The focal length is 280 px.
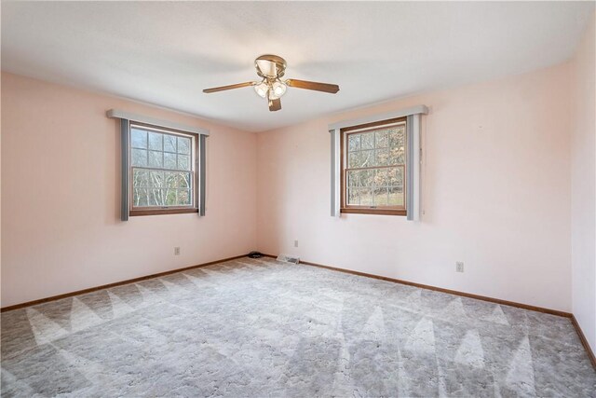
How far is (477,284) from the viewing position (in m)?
3.18

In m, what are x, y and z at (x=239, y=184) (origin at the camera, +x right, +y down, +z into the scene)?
(-1.09, -0.28, 5.31)

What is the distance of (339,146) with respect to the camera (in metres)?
4.30

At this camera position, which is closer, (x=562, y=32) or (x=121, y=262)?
(x=562, y=32)

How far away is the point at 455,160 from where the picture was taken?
3.34 m

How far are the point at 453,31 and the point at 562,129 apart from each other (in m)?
1.57

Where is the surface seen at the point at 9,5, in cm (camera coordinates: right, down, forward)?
(-194, -131, 192)

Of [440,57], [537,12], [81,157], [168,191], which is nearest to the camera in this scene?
[537,12]

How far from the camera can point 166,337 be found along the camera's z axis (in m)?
2.33

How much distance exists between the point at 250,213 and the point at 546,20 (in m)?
4.68

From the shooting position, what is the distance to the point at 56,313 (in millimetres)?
2795

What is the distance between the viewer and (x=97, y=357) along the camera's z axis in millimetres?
2045

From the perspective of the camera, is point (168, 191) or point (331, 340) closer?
point (331, 340)

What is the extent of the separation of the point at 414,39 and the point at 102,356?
11.2 ft

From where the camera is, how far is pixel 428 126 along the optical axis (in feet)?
11.6

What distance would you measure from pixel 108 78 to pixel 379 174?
3465 millimetres

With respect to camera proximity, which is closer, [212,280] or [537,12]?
[537,12]

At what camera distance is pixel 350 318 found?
2.69m

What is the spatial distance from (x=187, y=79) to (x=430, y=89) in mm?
2812

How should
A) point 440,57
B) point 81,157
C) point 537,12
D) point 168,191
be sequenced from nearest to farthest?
1. point 537,12
2. point 440,57
3. point 81,157
4. point 168,191

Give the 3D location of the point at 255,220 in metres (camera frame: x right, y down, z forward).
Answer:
(-0.84, 0.42, 5.62)

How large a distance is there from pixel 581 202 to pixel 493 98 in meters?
1.37

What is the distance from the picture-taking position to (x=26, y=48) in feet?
8.00
